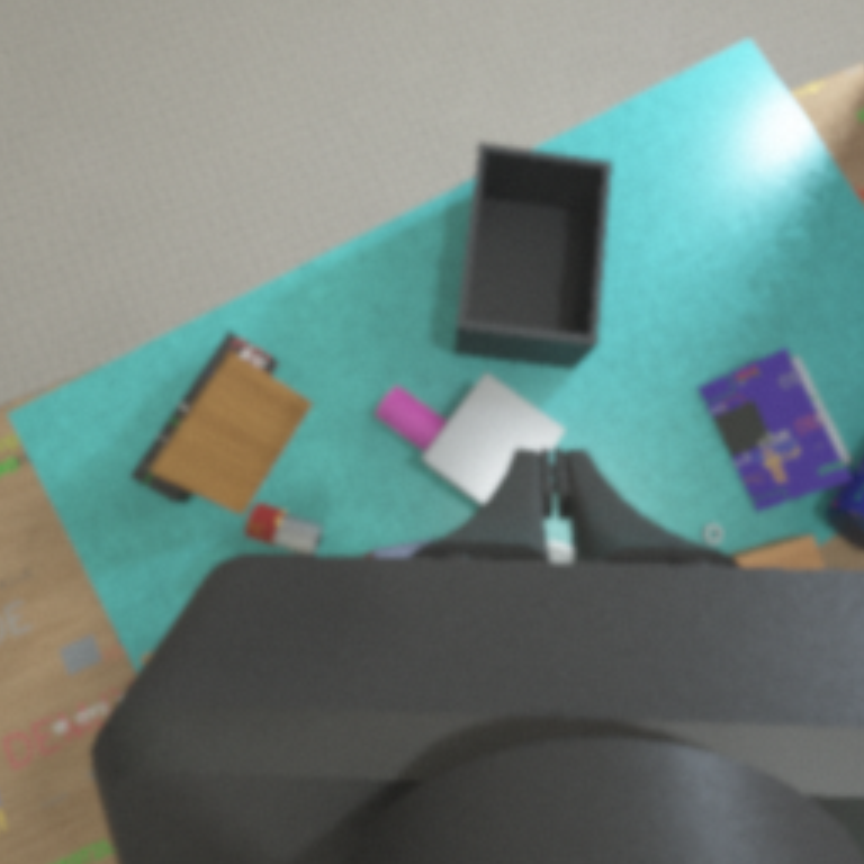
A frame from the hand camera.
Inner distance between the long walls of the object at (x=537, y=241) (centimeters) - 9 centimeters
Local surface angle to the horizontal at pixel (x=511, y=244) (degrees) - 0°
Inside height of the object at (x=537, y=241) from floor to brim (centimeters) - 7 centimeters
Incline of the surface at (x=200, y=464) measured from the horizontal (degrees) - 39°
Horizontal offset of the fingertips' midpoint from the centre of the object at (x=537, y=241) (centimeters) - 18 centimeters
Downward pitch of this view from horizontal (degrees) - 83°
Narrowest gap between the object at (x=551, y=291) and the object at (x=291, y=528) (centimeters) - 16 centimeters
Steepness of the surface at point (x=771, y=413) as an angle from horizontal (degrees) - 38°
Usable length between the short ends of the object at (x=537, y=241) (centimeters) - 13 centimeters
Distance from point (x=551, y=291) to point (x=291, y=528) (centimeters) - 27 centimeters
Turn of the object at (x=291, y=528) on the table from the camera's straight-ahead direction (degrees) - 70°
